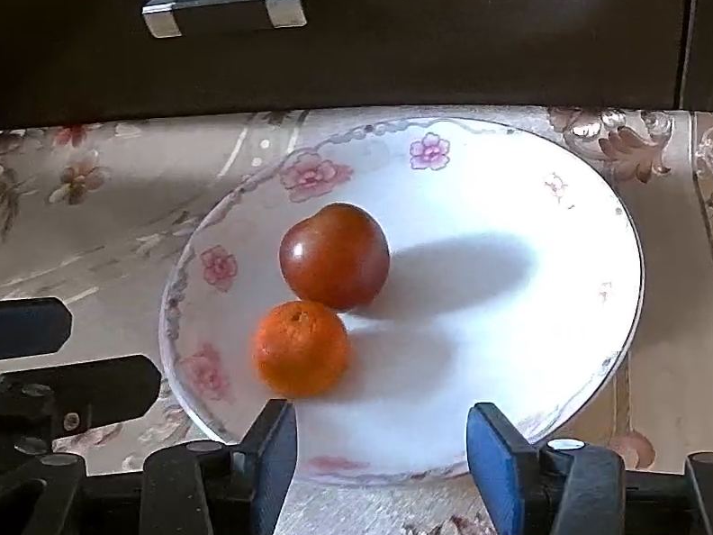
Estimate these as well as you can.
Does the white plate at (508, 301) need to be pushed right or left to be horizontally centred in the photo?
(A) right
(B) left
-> B
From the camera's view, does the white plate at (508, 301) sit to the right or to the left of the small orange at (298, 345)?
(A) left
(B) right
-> B
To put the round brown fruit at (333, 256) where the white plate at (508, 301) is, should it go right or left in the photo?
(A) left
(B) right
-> B
